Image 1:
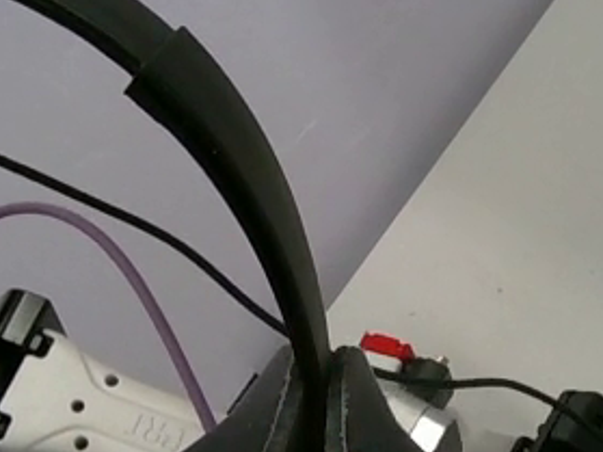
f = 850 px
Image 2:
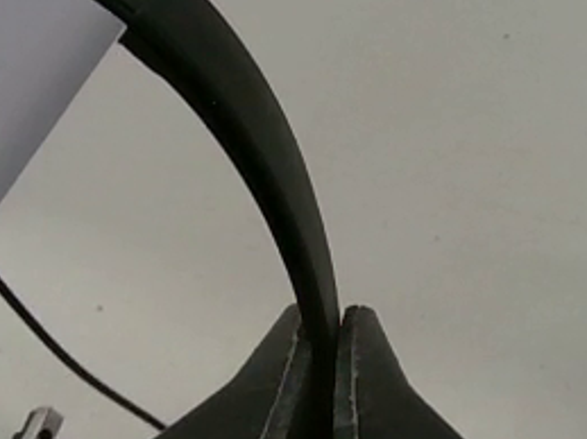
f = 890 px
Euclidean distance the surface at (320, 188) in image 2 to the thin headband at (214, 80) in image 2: 60 cm
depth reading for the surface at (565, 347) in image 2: 52 cm
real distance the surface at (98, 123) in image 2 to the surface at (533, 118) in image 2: 50 cm
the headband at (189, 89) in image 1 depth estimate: 11 cm
